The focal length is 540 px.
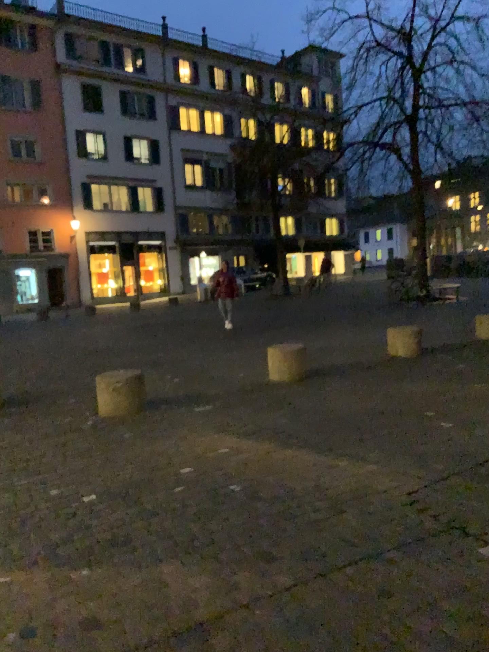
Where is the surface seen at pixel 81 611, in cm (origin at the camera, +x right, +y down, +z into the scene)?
(-66, 119, 220)

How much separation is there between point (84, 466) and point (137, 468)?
17.7 inches

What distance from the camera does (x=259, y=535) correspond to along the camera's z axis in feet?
8.98

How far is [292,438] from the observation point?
14.4 feet

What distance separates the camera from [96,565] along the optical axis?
2559 mm

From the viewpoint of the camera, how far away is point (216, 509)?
3070mm

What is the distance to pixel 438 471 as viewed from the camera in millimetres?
3512

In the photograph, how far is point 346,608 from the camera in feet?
6.84

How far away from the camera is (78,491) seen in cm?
349

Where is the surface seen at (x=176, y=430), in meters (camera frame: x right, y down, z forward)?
(-0.59, 0.98, 4.75)

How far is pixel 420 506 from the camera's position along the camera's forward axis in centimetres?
300

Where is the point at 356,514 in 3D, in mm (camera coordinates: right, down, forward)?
(614, 1061, 2938)

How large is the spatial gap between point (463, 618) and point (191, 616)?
101 centimetres

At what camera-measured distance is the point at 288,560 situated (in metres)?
2.47

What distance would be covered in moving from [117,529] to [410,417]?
113 inches
